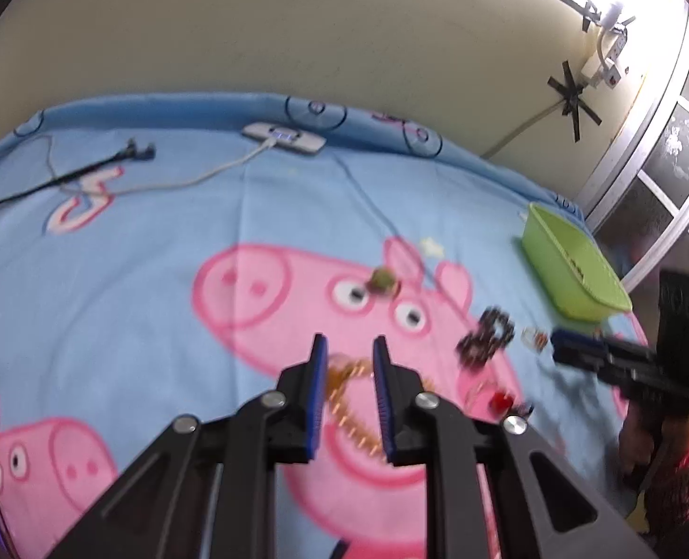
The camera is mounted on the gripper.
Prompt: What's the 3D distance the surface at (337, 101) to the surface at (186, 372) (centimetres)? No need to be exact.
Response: 36

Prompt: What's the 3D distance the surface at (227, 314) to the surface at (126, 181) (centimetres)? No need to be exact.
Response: 18

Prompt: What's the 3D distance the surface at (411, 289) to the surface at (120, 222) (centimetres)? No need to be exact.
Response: 23

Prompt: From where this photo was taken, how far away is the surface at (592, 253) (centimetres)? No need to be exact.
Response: 33

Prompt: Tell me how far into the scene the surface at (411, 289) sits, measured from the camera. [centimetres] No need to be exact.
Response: 22

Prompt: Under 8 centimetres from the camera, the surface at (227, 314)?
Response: No.

